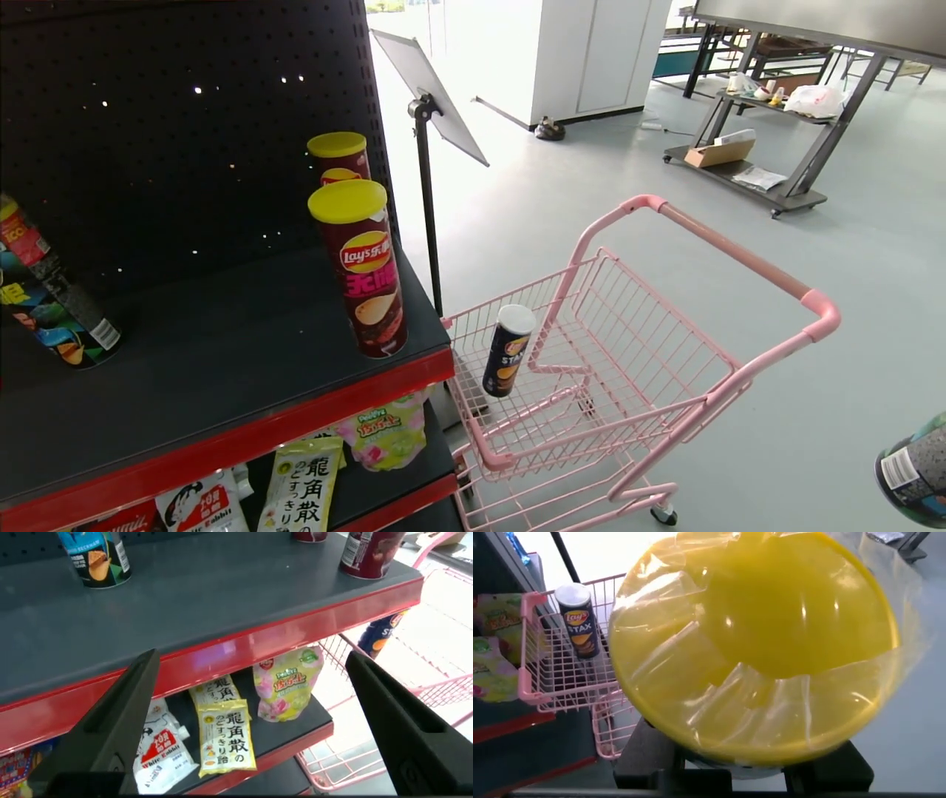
For this image, determine the depth of pixel (x=525, y=684).
a. 48.4 cm
b. 22.9 cm
a.
Less than 160 cm from the camera: is that where pixel (x=620, y=717) is?
a. No
b. Yes
b.
I need to know if pixel (x=575, y=589) is closer than 130 cm to the camera.
a. No
b. Yes
b.
